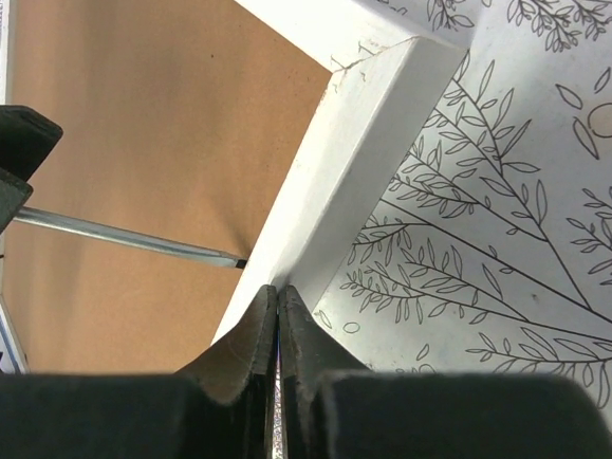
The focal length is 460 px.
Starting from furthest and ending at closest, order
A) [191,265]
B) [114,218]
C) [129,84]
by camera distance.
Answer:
[114,218] → [129,84] → [191,265]

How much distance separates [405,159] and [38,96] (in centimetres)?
34.3

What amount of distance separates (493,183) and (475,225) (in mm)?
12

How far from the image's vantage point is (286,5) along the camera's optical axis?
5.17 inches

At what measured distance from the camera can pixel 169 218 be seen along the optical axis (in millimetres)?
210

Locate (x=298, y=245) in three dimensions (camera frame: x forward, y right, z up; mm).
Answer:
(139, -2, -5)

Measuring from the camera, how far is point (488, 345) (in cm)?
12.7

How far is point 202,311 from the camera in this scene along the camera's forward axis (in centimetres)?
20.1

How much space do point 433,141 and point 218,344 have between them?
8.2cm

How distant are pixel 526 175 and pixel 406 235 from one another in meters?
0.038

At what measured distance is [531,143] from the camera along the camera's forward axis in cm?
11.4

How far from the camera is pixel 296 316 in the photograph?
0.360 feet

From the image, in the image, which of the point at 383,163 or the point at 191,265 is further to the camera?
the point at 191,265

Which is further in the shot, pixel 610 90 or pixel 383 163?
pixel 383 163

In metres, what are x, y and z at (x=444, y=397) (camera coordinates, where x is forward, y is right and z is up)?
(0.033, 0.010, -0.012)

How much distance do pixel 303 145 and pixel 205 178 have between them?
6.9 centimetres

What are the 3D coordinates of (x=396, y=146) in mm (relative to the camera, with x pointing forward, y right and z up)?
(131, 25, 23)

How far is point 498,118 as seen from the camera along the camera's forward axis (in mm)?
118

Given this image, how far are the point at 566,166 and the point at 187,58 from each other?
144 millimetres

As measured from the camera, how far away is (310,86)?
0.140 metres

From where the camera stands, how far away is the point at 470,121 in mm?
123

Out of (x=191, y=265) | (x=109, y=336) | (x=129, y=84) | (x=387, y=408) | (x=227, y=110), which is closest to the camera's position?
(x=387, y=408)

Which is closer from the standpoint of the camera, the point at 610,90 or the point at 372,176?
the point at 610,90
